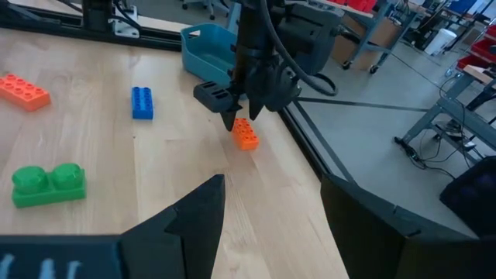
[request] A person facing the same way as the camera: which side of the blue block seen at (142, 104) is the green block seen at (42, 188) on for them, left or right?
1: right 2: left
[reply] 2
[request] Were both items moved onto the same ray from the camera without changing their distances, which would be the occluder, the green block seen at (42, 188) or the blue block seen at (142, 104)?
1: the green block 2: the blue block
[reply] 1
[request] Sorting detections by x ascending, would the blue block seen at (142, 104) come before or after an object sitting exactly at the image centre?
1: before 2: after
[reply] 1
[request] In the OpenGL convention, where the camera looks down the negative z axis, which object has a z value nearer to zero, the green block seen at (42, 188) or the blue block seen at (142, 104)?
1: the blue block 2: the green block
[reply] 2
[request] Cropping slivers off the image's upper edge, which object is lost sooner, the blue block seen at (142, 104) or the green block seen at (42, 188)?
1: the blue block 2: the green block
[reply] 1
